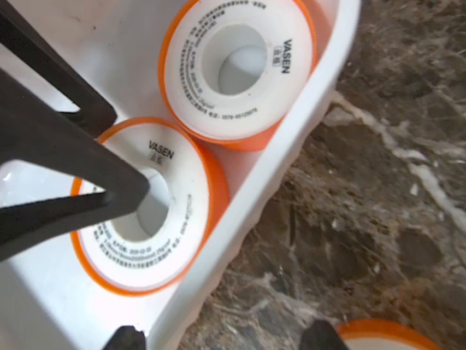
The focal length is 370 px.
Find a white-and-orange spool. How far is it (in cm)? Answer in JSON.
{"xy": [138, 251], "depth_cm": 15.7}
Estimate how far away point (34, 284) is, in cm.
20.0
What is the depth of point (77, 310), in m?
0.187
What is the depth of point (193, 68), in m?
0.166
